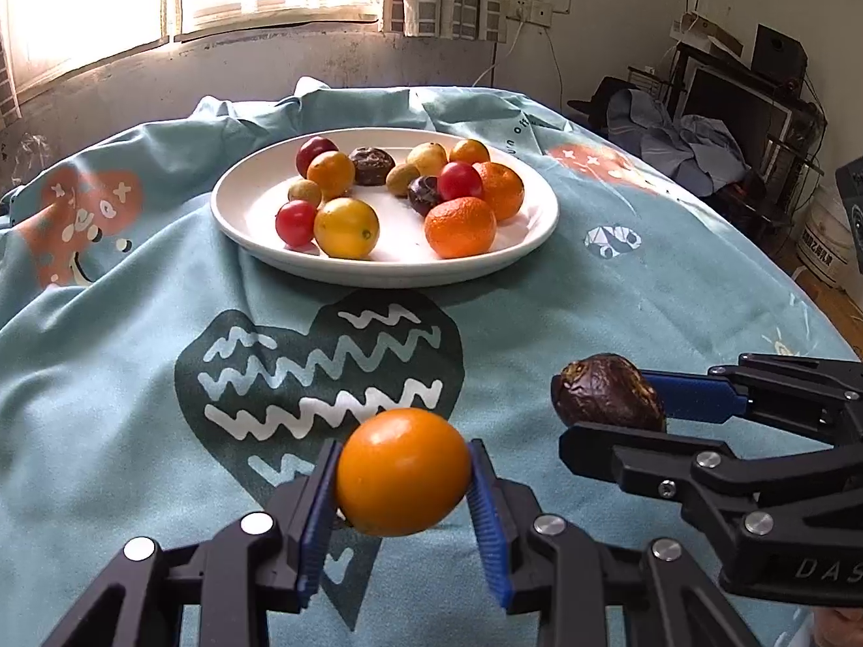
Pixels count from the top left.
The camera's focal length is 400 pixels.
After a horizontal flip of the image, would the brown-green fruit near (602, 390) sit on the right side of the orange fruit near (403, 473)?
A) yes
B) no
B)
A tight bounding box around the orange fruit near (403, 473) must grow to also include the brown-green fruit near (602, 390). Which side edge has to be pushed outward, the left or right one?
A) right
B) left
A)
